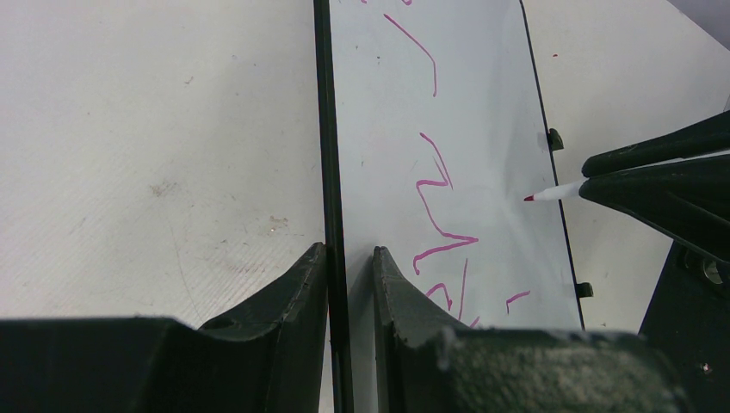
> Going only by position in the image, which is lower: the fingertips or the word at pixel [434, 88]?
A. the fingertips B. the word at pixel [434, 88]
A.
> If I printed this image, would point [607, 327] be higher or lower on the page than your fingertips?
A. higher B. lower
B.
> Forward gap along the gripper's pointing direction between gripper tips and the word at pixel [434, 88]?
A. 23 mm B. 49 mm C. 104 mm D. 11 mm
C.
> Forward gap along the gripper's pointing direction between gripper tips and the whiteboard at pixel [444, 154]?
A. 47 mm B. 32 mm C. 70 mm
C.
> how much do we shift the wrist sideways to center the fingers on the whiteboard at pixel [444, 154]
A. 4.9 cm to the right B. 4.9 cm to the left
A.
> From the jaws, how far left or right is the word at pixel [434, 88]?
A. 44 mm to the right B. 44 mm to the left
A.
